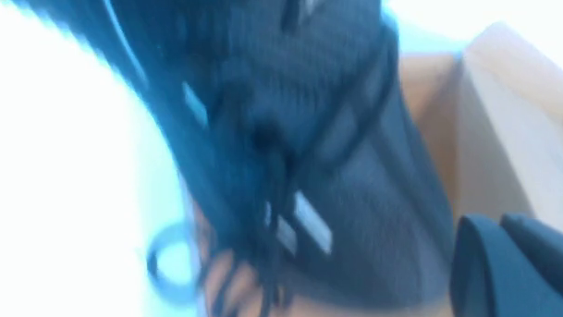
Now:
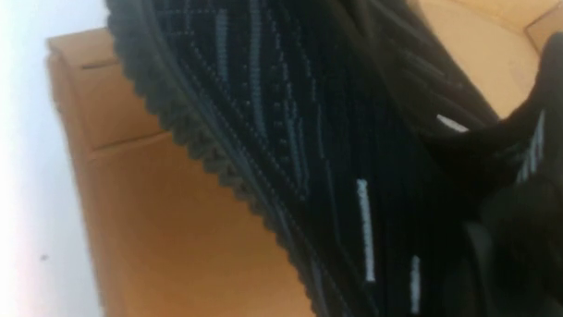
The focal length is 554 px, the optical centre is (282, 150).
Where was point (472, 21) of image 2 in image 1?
[529, 101]
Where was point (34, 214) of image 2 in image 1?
[139, 207]
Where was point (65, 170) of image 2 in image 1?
[168, 176]
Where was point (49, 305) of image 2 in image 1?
[140, 282]
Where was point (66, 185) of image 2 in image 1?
[167, 188]
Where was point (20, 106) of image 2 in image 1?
[140, 122]
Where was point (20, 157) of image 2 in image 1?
[135, 161]
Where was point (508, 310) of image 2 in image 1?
on the gripper
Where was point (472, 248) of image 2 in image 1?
on the gripper
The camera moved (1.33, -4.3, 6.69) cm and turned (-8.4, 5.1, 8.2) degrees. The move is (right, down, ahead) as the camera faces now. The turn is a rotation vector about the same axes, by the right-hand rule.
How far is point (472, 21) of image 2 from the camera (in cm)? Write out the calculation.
In image 1: (529, 101)
Lens distortion: small
Without the rotation = (529, 101) rotated by (8.4, -5.1, -8.2) degrees = (463, -11)
Shift in y = -11 − 21 = -32 px
Pixels from centre = -11 − 150 = -161 px
Depth = (focal length × move down − pixels from centre × move ahead) ÷ shift = (554 × (-4.3) − (-161) × 6.69) ÷ (-32) = (-2382.2 − (-1077.09)) ÷ (-32) = -1305.11 ÷ (-32) = 40.8 cm
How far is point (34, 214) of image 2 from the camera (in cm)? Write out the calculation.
In image 1: (139, 207)
Lens distortion: small
Without the rotation = (139, 207) rotated by (8.4, -5.1, -8.2) degrees = (90, 150)
Shift in y = 150 − 214 = -64 px
Pixels from centre = 150 − 150 = 0 px
Depth = (focal length × move down − pixels from centre × move ahead) ÷ shift = (554 × (-4.3) − 0 × 6.69) ÷ (-64) = (-2382.2 − 0) ÷ (-64) = -2382.2 ÷ (-64) = 37.2 cm
